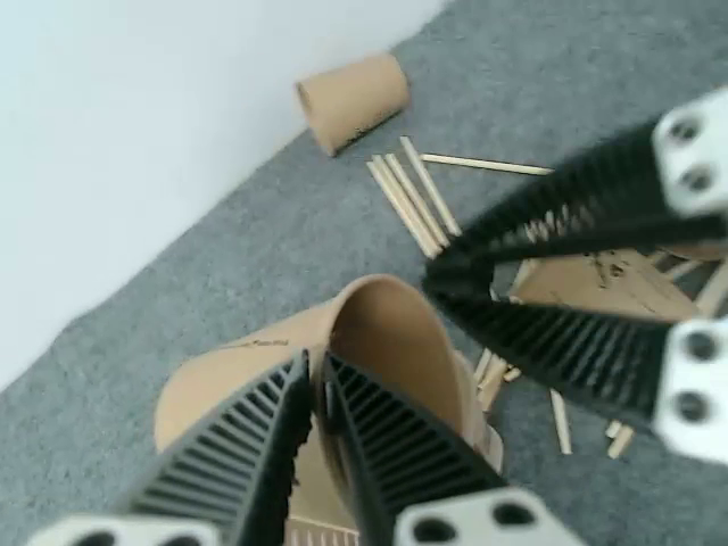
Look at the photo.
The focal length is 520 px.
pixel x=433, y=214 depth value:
14.9 inches
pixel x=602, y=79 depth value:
15.0 inches
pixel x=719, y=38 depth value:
14.6 inches
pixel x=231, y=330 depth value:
16.4 inches
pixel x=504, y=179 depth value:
14.5 inches
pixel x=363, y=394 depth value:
4.1 inches
